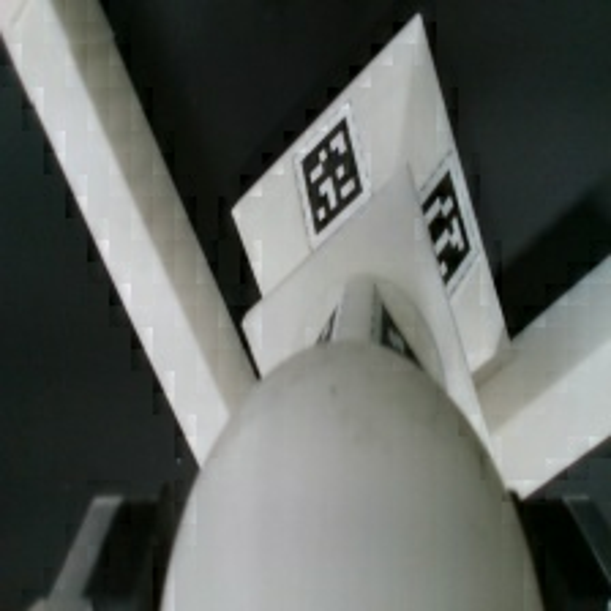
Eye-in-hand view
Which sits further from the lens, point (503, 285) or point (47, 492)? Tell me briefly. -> Farther: point (47, 492)
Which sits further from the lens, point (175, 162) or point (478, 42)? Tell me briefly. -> Farther: point (175, 162)
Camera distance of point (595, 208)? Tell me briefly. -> I'd estimate 17.1 cm.
